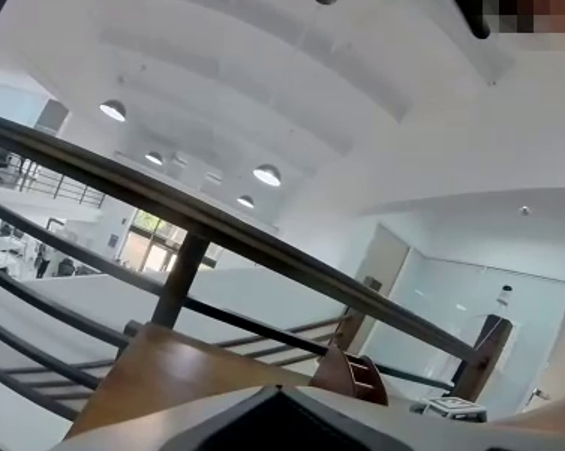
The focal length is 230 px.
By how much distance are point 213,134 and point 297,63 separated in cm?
305.8

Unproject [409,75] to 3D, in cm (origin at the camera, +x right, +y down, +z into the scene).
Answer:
(161.2, -198.5, 255.8)

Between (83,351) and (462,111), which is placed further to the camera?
(462,111)

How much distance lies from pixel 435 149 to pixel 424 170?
285mm

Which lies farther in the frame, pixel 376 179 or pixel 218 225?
pixel 376 179

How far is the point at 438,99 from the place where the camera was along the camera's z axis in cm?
257.6

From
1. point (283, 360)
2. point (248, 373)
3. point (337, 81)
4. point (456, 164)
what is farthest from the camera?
point (337, 81)

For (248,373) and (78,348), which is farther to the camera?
(78,348)

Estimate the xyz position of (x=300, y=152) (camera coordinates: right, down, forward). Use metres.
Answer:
(0.397, -1.633, 5.041)

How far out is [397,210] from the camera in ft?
8.772

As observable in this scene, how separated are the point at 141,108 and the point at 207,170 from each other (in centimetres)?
242.9

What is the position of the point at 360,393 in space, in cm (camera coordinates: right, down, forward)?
(16.2, 33.0, 36.4)

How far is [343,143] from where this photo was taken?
4.288m

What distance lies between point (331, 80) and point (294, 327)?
343.2 cm

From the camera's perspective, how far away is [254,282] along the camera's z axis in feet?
6.990

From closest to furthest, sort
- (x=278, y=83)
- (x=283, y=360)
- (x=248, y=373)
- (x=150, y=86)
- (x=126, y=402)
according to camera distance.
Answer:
(x=126, y=402), (x=248, y=373), (x=283, y=360), (x=278, y=83), (x=150, y=86)

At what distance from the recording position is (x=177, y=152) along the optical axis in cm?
637.5

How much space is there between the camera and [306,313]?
7.346 feet

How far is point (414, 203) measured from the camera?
2.304m

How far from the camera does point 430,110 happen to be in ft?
8.631

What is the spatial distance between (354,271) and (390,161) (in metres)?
1.764

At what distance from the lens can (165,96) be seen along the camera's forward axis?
4.589 m

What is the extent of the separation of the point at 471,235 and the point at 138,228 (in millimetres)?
8562
